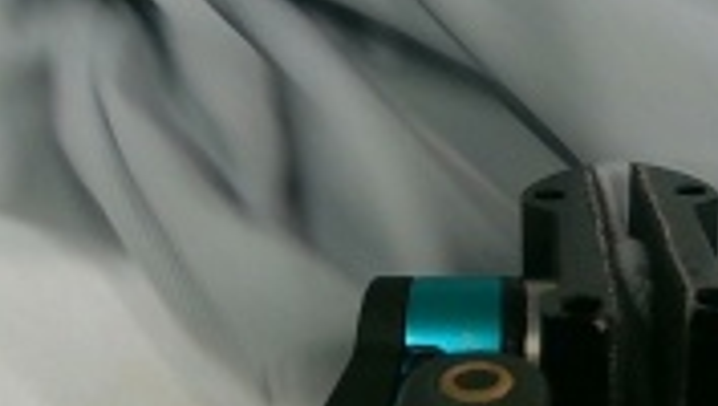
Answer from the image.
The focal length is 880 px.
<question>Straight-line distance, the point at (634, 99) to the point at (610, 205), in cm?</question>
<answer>2 centimeters</answer>
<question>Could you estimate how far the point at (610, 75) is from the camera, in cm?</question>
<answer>13 centimeters</answer>
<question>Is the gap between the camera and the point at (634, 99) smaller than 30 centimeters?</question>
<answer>yes</answer>
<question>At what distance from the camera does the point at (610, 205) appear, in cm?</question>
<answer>11 centimeters</answer>
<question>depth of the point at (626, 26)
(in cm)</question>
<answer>13 centimeters</answer>
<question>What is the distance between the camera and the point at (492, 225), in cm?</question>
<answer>13 centimeters</answer>
